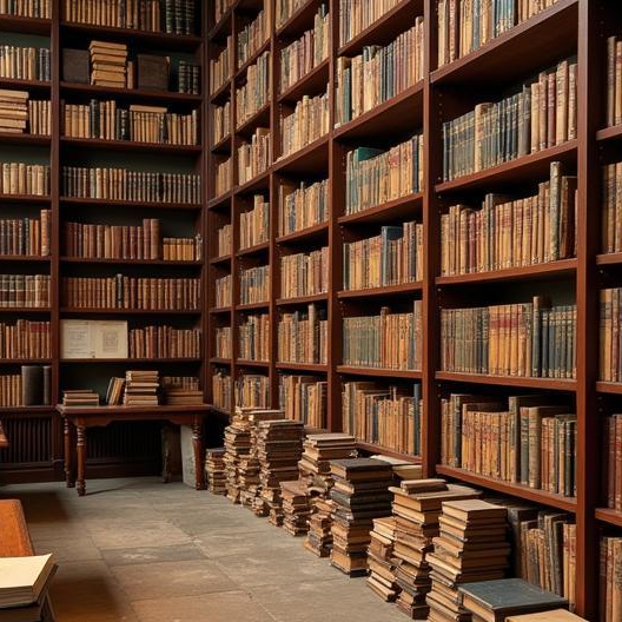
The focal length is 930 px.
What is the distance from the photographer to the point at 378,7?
442 centimetres

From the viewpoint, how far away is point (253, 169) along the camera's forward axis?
6.48 meters

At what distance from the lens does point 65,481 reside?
7.15 meters

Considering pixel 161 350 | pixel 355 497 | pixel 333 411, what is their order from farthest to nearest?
pixel 161 350 > pixel 333 411 > pixel 355 497

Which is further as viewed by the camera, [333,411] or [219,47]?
[219,47]

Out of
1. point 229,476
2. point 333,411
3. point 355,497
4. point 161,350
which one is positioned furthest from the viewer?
point 161,350

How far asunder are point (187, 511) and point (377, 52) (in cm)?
299

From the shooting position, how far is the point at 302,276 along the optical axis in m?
5.49

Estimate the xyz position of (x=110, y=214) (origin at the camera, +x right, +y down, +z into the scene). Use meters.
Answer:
(-1.60, -0.78, 7.67)

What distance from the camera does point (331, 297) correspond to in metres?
4.91

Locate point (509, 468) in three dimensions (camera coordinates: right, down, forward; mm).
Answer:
(705, 558, 3235)

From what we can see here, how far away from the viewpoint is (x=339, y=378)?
5003mm

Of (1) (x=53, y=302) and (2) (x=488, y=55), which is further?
(1) (x=53, y=302)

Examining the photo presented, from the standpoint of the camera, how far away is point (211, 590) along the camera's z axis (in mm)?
3854

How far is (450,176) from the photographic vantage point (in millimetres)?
3781

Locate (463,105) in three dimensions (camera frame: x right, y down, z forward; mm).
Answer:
(650, -876, 3886)

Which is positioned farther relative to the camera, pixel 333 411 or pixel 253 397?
pixel 253 397

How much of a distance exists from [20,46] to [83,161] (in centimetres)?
96

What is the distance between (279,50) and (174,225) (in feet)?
7.45

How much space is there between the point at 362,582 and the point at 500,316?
4.48ft

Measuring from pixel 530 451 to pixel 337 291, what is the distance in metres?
1.99

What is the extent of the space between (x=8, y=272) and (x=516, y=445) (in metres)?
5.16

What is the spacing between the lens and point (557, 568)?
295 centimetres
